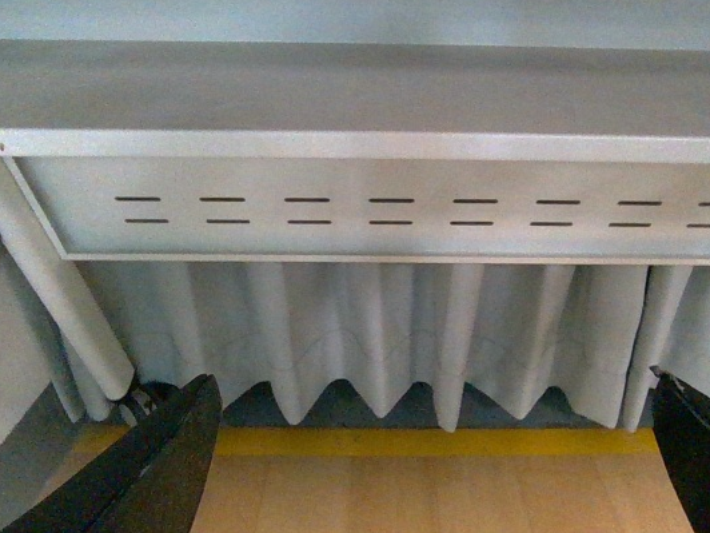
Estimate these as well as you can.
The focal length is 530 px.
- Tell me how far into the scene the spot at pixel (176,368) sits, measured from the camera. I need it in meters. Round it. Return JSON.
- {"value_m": 0.82}
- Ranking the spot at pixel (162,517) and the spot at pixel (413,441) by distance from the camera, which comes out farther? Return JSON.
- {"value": "spot at pixel (413,441)"}
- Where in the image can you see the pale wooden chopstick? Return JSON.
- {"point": null}
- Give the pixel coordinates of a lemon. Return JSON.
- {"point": null}
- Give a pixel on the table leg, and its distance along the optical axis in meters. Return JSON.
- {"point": [44, 286], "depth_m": 0.55}
